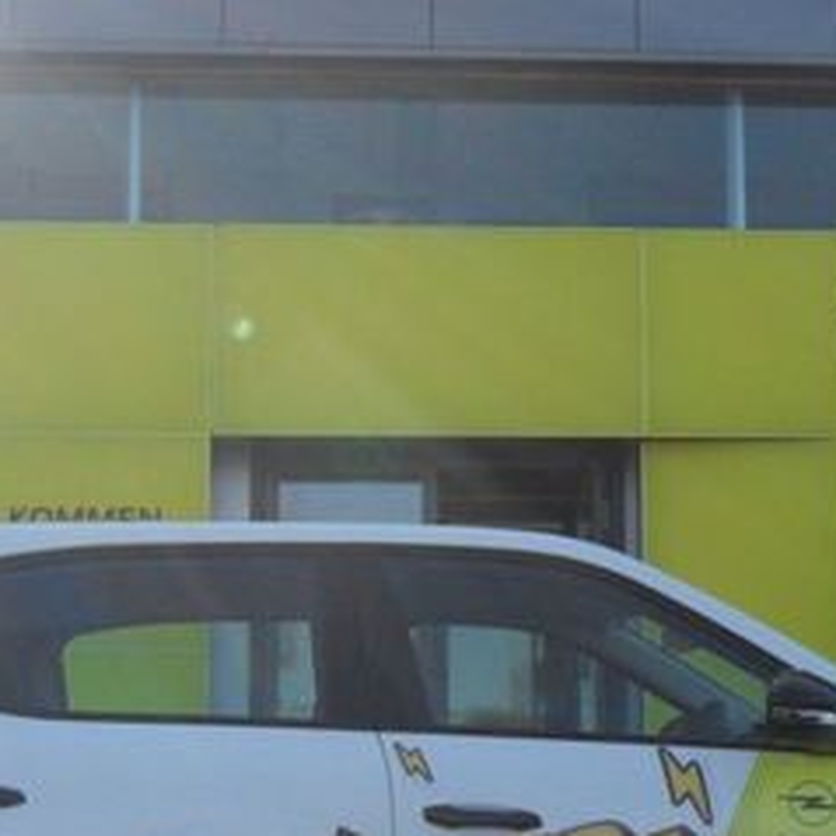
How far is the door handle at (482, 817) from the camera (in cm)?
327.3
